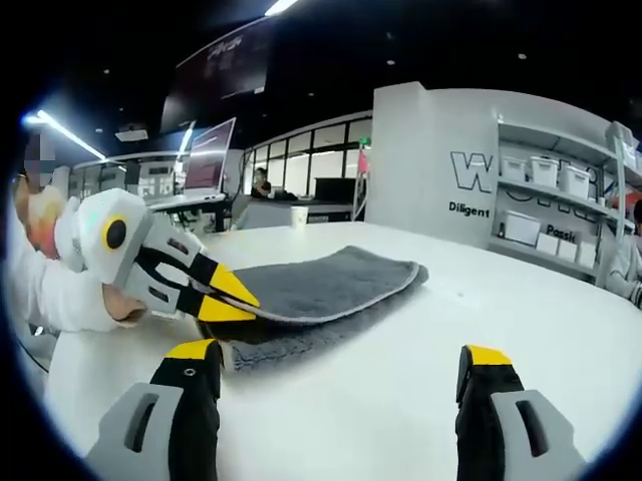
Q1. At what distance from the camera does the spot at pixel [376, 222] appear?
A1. 113.6 inches or so.

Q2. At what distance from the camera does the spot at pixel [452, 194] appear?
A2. 86.6 inches or so.

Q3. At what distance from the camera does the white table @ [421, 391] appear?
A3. 5.5 inches or so.

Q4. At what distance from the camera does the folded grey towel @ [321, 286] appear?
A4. 11.1 inches or so.

